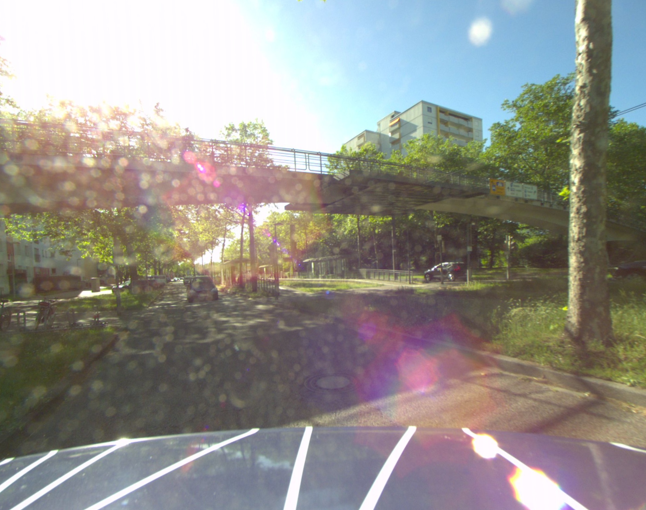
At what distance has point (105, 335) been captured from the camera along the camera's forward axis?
26.5 ft

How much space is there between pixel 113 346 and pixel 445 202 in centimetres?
1874

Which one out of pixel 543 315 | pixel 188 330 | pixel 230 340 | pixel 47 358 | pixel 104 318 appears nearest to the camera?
pixel 47 358

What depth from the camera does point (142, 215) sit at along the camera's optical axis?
20673mm

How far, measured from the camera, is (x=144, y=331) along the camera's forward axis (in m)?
9.68

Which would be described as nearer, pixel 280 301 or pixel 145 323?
pixel 145 323

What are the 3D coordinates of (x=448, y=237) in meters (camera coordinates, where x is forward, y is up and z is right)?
(50.42, 2.61, 20.08)

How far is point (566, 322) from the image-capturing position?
14.7 ft

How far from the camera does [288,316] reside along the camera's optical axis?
1092 cm

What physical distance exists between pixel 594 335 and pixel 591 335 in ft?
0.11

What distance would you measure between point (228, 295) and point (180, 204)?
37.8 ft

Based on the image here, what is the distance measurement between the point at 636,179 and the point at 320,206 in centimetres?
4525

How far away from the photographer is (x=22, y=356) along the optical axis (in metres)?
6.11

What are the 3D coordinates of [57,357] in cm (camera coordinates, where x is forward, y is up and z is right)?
(566, -202, -524)

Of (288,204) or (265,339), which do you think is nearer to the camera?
(265,339)

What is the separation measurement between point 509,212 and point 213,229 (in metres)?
31.4

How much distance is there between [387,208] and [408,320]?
12.6 m

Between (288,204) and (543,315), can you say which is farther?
(288,204)

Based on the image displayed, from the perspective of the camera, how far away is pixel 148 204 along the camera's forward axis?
38.1 feet

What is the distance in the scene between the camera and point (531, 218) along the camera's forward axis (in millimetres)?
24925

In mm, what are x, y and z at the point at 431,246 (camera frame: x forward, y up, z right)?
(49402, 1271, 16932)

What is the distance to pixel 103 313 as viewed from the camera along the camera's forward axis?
14.4 m

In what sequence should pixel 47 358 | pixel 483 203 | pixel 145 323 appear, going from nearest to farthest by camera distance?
pixel 47 358, pixel 145 323, pixel 483 203
